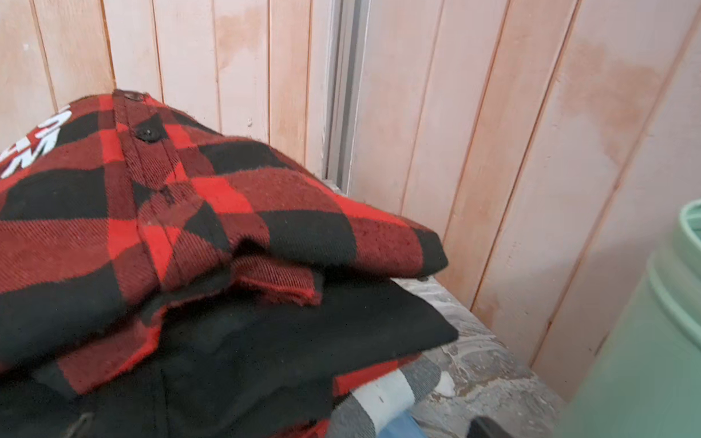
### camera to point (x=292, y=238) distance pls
It's about 137 millimetres away.

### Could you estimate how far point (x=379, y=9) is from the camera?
Somewhere near 482 millimetres.

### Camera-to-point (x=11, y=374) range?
Approximately 118 millimetres.

